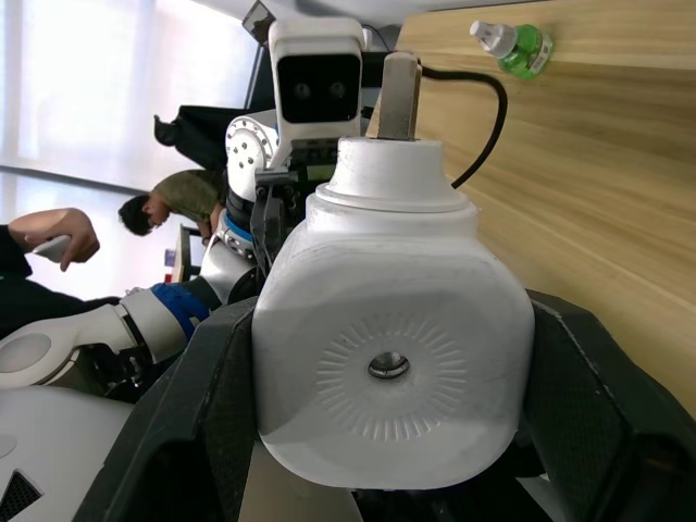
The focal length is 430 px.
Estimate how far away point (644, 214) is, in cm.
29.5
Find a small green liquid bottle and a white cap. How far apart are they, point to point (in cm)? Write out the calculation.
Small green liquid bottle: pixel (523, 49), depth ≈ 39.2 cm
White cap: pixel (498, 37), depth ≈ 38.2 cm
Gap in the image plane ≈ 2.8 cm
Depth gap = 39.2 - 38.2 = 1.0 cm
Straight-line distance = sqrt(gap in the image plane^2 + depth gap^2) = sqrt(2.8^2 + 1.0^2) = 3.0 cm
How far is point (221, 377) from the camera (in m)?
0.066
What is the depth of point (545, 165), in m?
0.378
